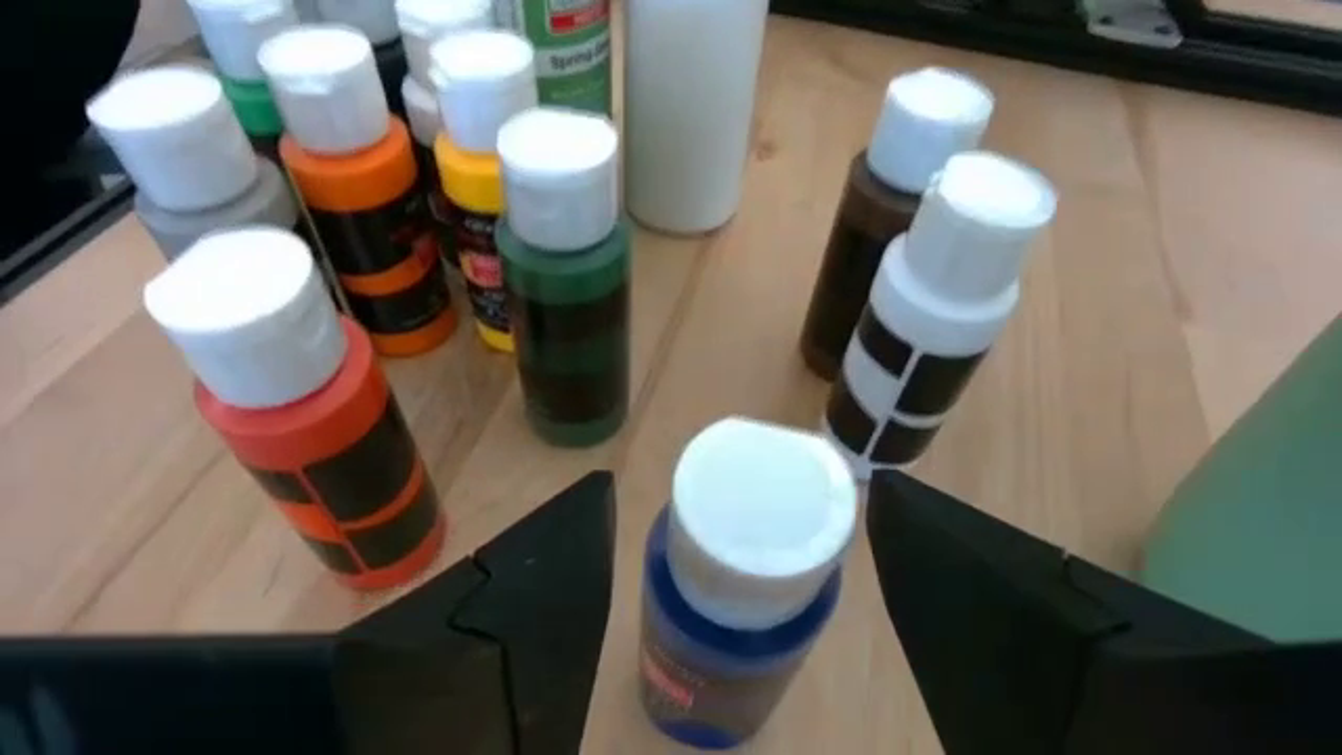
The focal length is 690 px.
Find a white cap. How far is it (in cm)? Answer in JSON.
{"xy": [762, 521], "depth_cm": 9.5}
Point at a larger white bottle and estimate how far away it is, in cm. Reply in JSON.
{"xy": [693, 38], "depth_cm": 22.1}
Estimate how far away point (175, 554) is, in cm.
18.9
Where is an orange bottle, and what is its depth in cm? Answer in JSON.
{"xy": [296, 399], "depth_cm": 12.8}
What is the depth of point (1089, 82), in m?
0.392
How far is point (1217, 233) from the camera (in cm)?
30.7
